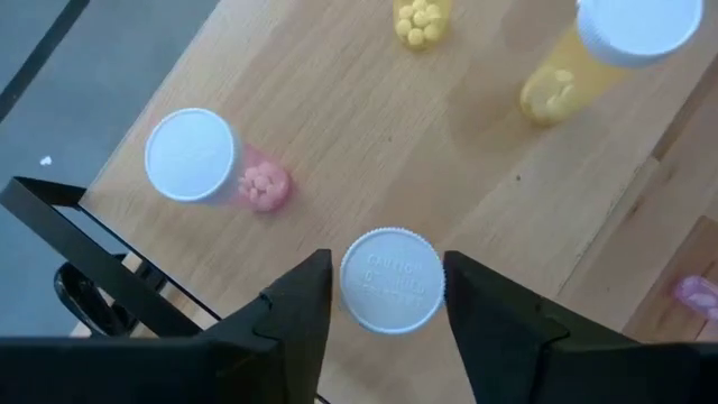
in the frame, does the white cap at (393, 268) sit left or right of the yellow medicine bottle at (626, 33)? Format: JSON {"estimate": "left"}
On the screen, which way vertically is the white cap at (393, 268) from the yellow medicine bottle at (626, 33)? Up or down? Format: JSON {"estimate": "down"}
